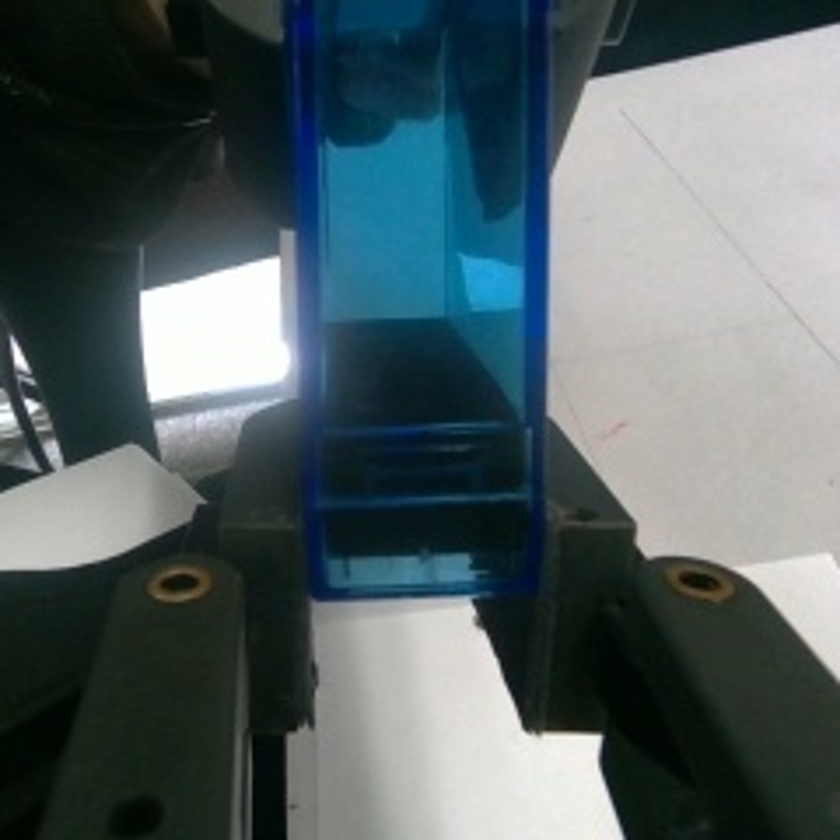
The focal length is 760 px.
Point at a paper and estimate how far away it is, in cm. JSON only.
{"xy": [82, 516], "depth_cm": 30.7}
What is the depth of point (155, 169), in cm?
30.1
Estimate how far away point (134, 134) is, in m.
0.280
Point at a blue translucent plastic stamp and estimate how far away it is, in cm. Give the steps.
Position in the image: (421, 71)
Edges: (302, 299), (544, 299)
Size in the image = 544 - 302 = 242 px
Actual size: about 2.5 cm
Distance from the camera = focal length * actual size / size in the image = 760 * 2.5 / 242 = 7.9 cm
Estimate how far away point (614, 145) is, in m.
0.396
